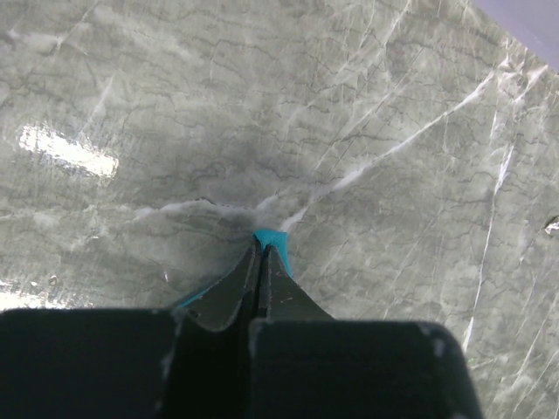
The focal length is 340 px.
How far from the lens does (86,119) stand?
0.434ft

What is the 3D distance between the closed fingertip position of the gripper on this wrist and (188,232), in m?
0.04

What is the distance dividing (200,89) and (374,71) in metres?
0.09

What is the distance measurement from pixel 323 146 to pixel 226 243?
0.217 ft

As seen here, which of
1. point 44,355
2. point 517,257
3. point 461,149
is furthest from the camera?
point 517,257

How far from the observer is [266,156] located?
6.22 inches

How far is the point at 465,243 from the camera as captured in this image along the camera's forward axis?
0.670 ft

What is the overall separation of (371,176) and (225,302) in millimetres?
119

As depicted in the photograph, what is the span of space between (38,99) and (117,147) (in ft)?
0.10

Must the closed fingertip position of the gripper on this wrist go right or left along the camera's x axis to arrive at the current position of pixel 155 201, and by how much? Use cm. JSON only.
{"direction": "left", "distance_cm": 4.6}

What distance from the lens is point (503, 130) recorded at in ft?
0.67

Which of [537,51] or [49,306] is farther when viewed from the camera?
[537,51]

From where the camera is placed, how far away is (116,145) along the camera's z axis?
137 mm

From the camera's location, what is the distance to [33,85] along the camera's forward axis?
126 millimetres

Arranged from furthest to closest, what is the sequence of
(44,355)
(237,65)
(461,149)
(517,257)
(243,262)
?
1. (517,257)
2. (461,149)
3. (237,65)
4. (243,262)
5. (44,355)

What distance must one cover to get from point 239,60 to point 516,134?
17.6 centimetres

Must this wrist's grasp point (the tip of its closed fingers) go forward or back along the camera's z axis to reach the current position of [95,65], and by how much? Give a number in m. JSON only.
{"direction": "back", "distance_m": 0.018}

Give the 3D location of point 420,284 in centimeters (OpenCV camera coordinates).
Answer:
(8.2, 4.2, 19.6)

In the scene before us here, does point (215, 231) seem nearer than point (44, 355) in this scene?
No

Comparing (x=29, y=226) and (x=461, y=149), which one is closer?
(x=29, y=226)

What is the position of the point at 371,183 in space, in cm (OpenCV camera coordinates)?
(4.9, -1.5, 17.8)

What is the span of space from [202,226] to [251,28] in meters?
0.09

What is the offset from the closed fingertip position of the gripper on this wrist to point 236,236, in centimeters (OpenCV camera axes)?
(-1.3, -0.7, 0.8)

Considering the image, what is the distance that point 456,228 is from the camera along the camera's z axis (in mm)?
200

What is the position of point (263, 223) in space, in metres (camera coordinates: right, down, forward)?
(-0.007, 0.005, 0.161)

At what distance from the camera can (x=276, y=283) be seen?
9.8cm

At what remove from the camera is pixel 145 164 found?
0.14m
